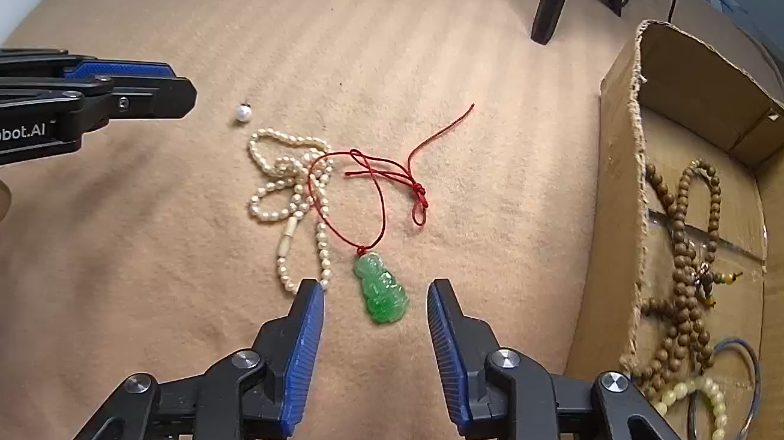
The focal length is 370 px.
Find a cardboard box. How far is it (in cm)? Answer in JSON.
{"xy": [675, 105], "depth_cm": 17.4}
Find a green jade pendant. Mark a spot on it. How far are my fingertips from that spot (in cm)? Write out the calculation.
Where the fingertips would meet: at (378, 296), depth ≈ 12.9 cm
Green jade pendant: at (388, 300), depth ≈ 14.7 cm
Forward = object depth - fingertip depth = 14.7 - 12.9 = 1.8 cm
Right of the fingertips ≈ 0.4 cm
Down from the fingertips ≈ 0.7 cm
Total distance = √(forward² + right² + down²) = √(1.8² + 0.4² + 0.7²) = 2.0 cm
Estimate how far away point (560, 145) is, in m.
0.182
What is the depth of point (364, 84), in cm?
20.0
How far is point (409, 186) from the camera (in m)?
0.171
